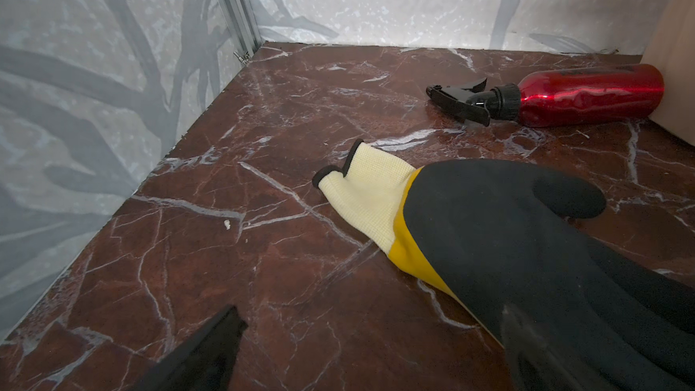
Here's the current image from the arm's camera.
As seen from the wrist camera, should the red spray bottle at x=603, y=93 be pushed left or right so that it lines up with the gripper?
left

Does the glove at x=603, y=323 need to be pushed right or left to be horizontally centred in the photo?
left

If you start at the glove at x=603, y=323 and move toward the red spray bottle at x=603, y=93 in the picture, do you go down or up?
up

